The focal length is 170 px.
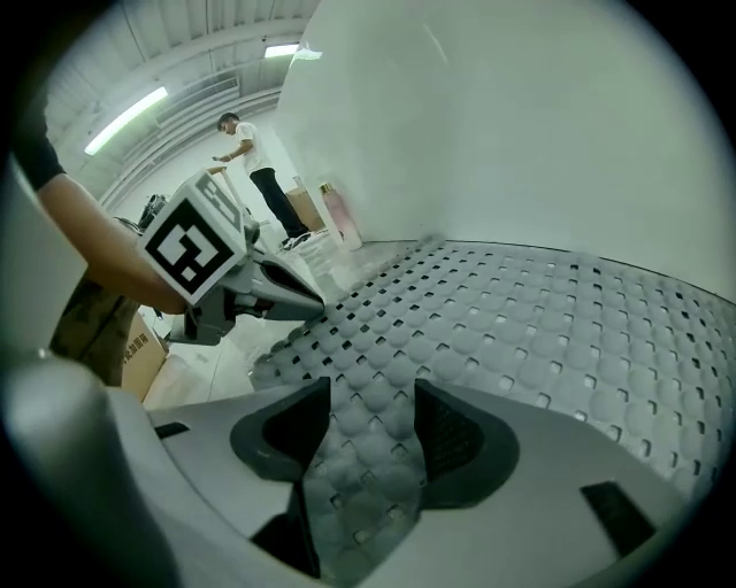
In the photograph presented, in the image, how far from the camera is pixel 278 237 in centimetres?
226.2

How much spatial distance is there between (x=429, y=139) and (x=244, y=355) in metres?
0.469

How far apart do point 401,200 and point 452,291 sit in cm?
22.9

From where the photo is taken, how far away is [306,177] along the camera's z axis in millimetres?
545

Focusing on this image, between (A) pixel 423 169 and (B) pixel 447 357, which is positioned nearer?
(B) pixel 447 357

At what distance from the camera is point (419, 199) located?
29.2 centimetres

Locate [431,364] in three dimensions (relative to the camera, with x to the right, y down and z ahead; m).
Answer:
(0.050, 0.059, 0.134)

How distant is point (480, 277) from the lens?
190mm

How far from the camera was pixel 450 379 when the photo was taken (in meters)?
0.117

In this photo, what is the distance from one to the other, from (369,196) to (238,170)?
128.29 inches

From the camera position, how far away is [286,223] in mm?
1568

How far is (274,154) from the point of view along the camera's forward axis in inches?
90.40

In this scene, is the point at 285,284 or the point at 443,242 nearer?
the point at 285,284

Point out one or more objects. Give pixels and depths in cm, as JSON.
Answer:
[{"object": "person", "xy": [247, 155], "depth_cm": 120.4}]

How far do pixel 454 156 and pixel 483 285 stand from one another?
0.185m

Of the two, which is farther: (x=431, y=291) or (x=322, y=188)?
(x=322, y=188)

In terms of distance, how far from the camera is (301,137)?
1.313ft

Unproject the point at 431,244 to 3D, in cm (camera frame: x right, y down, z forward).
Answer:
(11.3, -9.1, 30.6)
